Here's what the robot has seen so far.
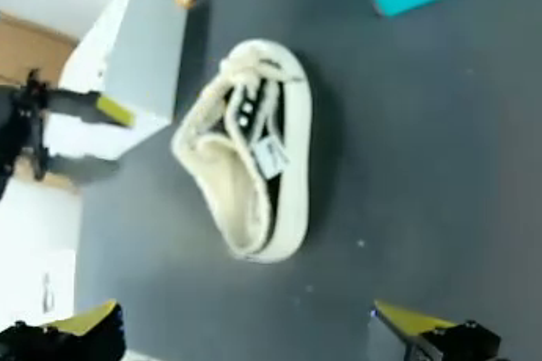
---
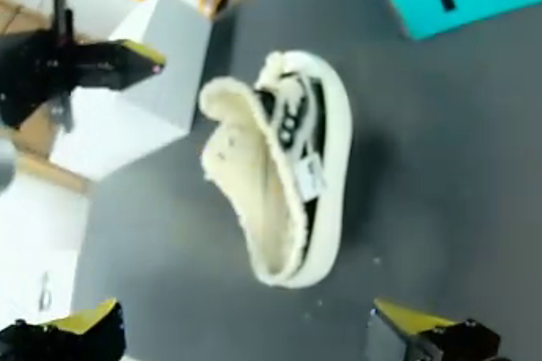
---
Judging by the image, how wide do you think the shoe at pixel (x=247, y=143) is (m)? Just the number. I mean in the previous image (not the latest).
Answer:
0.14
